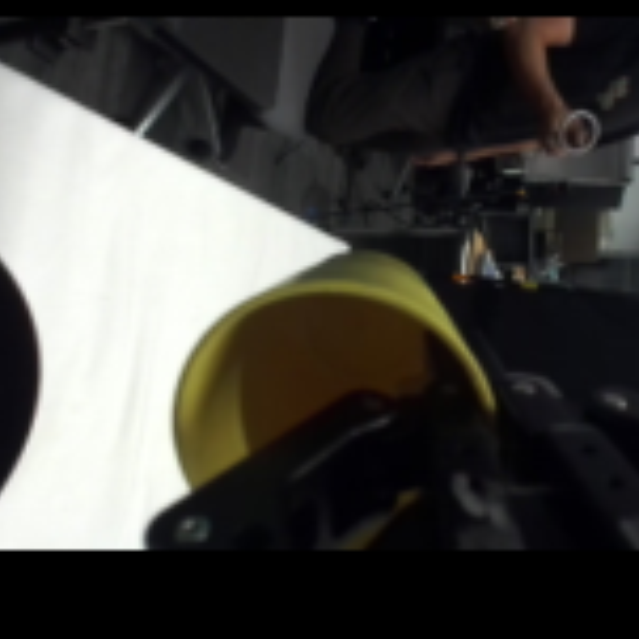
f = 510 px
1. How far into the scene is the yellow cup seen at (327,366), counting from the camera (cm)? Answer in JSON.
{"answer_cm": 19.5}
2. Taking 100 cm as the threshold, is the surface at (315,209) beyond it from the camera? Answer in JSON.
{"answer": true}
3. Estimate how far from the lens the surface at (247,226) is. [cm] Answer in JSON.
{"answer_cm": 52.2}
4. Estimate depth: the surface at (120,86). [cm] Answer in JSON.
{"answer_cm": 125.6}
